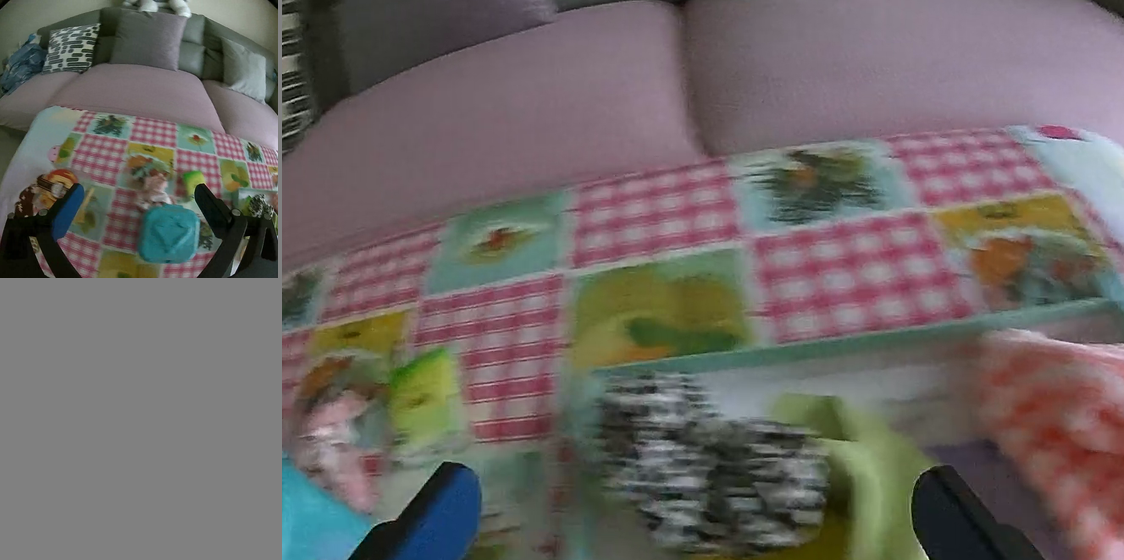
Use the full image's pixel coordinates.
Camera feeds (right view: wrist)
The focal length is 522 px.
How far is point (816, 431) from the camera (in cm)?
22.7
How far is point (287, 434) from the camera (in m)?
0.300
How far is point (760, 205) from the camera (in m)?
0.351
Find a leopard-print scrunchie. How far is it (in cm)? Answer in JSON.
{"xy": [708, 480], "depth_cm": 18.7}
